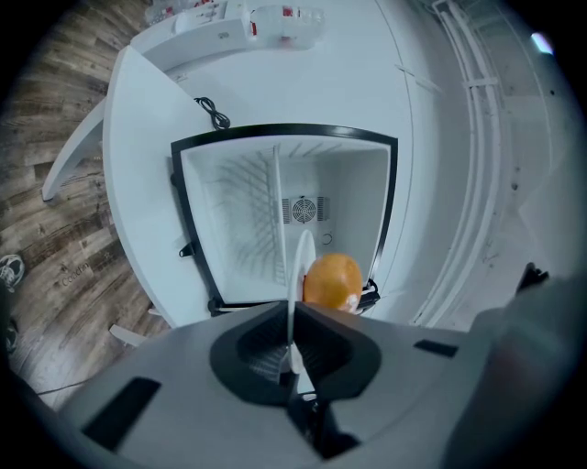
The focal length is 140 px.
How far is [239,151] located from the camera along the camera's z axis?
247mm

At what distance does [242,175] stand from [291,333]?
430 millimetres

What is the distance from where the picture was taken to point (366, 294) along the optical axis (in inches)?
13.89

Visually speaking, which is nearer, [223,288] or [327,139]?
[327,139]

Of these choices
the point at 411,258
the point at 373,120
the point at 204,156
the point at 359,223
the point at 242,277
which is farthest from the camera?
the point at 411,258

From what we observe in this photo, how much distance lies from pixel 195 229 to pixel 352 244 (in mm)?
421

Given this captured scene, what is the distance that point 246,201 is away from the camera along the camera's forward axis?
1.420 feet

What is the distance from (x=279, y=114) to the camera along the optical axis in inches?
17.17

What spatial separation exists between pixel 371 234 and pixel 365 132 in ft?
0.77

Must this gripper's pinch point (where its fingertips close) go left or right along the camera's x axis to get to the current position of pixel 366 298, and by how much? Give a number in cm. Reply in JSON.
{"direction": "right", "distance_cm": 20.0}

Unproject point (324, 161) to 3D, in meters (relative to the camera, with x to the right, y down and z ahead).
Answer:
(0.101, -0.238, 0.412)

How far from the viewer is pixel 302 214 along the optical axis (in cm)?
47.1

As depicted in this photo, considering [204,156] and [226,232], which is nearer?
[204,156]

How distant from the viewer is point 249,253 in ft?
1.67

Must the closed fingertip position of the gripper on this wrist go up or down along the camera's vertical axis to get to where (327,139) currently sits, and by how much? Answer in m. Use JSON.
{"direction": "up", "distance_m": 0.223}

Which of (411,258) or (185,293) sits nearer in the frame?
(185,293)

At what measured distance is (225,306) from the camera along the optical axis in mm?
330

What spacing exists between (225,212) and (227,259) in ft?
0.46

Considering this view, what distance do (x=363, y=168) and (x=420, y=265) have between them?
181.0cm

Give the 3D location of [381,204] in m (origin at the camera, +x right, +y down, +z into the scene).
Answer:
(0.201, -0.069, 0.281)

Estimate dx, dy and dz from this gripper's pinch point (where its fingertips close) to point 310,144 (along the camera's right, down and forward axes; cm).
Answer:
(2.5, -22.7, 12.6)

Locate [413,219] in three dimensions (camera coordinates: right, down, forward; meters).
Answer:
(1.151, -0.148, 1.076)

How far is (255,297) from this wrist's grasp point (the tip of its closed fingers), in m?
0.28

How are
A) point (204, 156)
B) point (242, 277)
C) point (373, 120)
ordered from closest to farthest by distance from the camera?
1. point (204, 156)
2. point (242, 277)
3. point (373, 120)

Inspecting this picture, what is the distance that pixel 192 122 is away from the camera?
0.25m

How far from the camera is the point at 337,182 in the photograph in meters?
0.45

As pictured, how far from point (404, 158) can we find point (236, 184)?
3.879 ft
